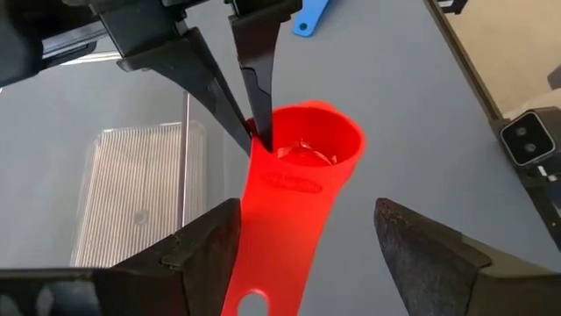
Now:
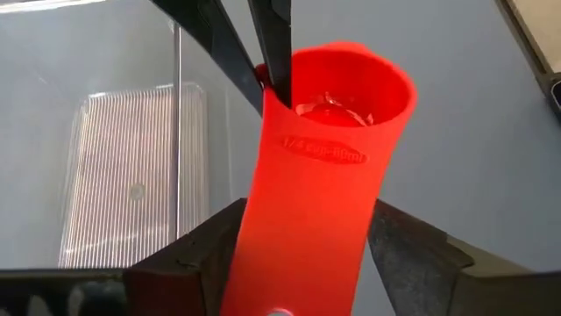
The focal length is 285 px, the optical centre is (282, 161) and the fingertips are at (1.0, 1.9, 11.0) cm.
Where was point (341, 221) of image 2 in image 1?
[303, 237]
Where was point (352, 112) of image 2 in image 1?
[320, 154]
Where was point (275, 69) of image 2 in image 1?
[260, 125]
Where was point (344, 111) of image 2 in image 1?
[313, 153]
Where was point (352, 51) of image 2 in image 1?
[322, 110]
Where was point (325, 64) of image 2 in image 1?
[302, 119]
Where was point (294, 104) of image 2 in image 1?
[275, 148]
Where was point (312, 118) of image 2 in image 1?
[286, 160]
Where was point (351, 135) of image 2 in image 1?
[313, 173]
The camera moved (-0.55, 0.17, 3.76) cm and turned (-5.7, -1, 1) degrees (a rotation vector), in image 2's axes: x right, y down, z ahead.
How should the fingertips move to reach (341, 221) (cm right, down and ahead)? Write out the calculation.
In image 1: (303, 237)
Lens distortion: small
With the camera's turn undone = (303, 237) rotated by (5.7, 1, -1) degrees = (309, 207)
Disparity in x = 309 - 341 = -32 px
Pixels from centre = 309 - 282 = 27 px
Depth = (focal length * move right - pixels from centre * move ahead) / disparity = (285 * (-0.55) - 27 * 3.76) / (-32) = (-156.75 - 101.52) / (-32) = -258.27 / (-32) = 8.1 cm
Right of the camera = (x - centre x) * depth / focal length = (341 - 282) * 8.1 / 285 = 1.7 cm
Down from the camera = (y - centre y) * depth / focal length = (221 - 161) * 8.1 / 285 = 1.7 cm
From the fingertips = (right, down, depth) - fingertips = (1.7, 1.7, 8.1) - (1.0, 1.9, 11.0) = (0.7, -0.2, -2.9) cm
Would the fingertips close on that exact spot? maybe
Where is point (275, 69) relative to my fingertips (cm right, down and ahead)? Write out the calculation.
In image 1: (260, 125)
Lens distortion: small
With the camera's turn undone = (260, 125) rotated by (5.7, 1, -1) degrees = (264, 96)
Disparity in y = 96 - 69 = 27 px
Pixels from centre = 96 - 161 = -65 px
Depth = (focal length * move down - pixels from centre * move ahead) / disparity = (285 * 0.17 - (-65) * 3.76) / 27 = (48.45 - (-244.4)) / 27 = 292.85 / 27 = 10.8 cm
Right of the camera = (x - centre x) * depth / focal length = (275 - 282) * 10.8 / 285 = -0.3 cm
Down from the camera = (y - centre y) * depth / focal length = (69 - 161) * 10.8 / 285 = -3.5 cm
From the fingertips = (right, down, depth) - fingertips = (-0.3, -3.5, 10.8) - (1.0, 1.9, 11.0) = (-1.3, -5.4, -0.2) cm
Would the fingertips close on that exact spot? no
